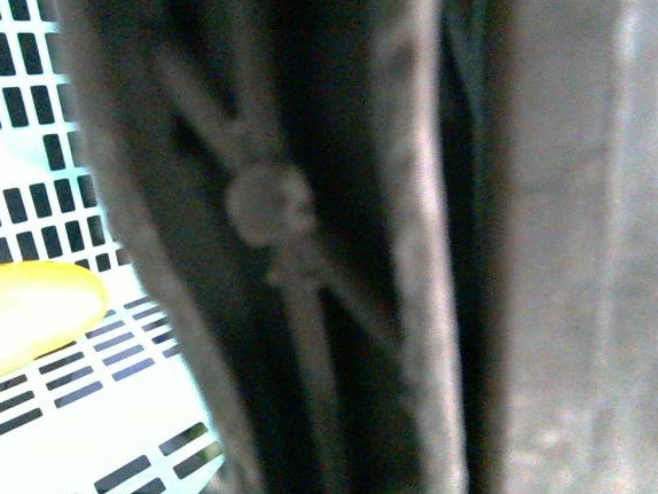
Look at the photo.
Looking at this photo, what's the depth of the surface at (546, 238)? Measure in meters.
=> 0.070 m
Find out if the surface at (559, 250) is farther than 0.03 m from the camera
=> yep
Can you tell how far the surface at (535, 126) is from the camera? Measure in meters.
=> 0.065 m
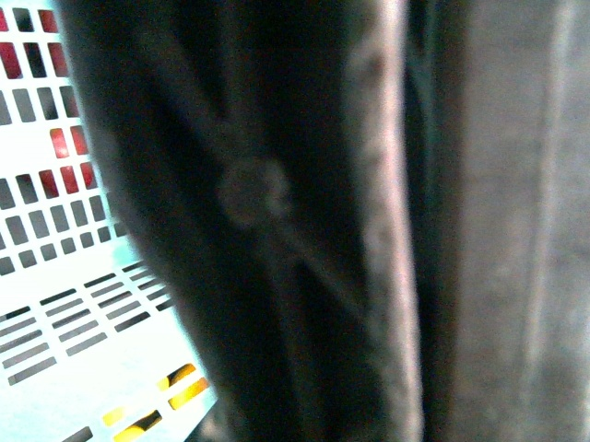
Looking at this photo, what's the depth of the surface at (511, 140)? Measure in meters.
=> 0.064 m
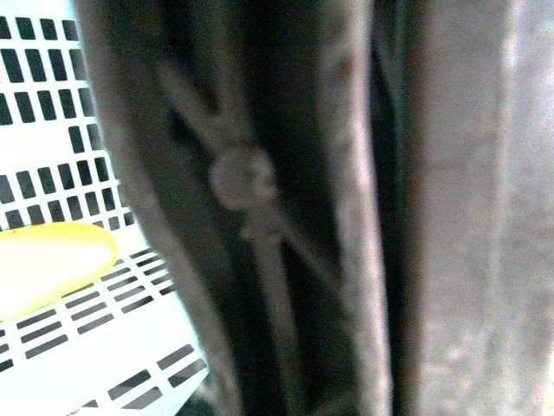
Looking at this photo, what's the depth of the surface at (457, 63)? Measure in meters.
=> 0.065 m
